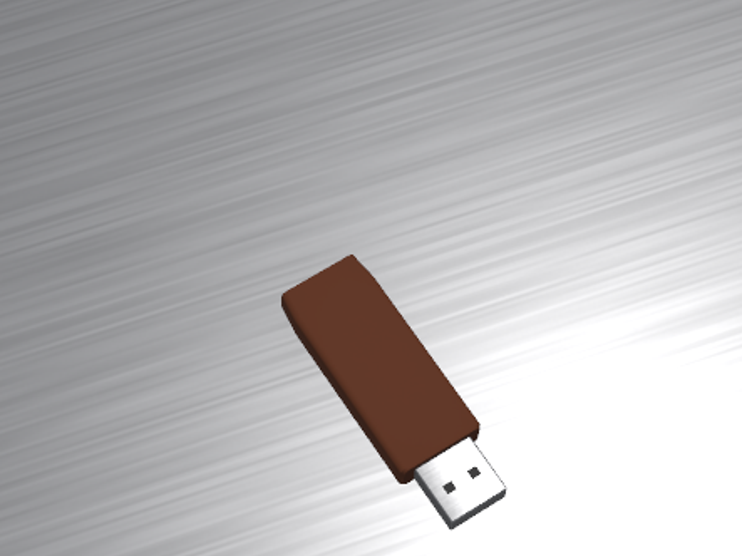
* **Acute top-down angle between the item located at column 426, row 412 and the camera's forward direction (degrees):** 35
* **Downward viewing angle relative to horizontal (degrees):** 64
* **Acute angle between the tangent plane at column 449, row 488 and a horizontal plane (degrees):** 0
